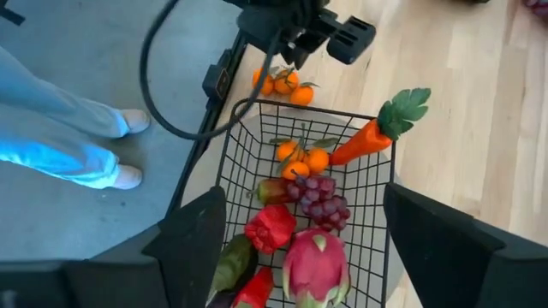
In the picture, would the carrot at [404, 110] be moved right or left to get to the basket at [250, 162]?
A: left B: right
-> A
On the image's horizontal axis, does the carrot fall left or right of the pink dragon fruit at [317, 275]?
A: right B: left
-> A
How must the pink dragon fruit at [317, 275] translate in the camera frame (left/right, up/down, forward/back) to arrive where the red pepper at [269, 230] is?
A: 2.4 inches right, 1.8 inches down, 1.6 inches forward B: 2.4 inches left, 1.8 inches down, 1.6 inches forward C: 2.4 inches left, 1.8 inches up, 1.6 inches forward D: 2.4 inches right, 1.8 inches up, 1.6 inches forward
-> C
Would the carrot be too wide for fingers opened to 0.8 inches?
A: Yes B: No
-> A
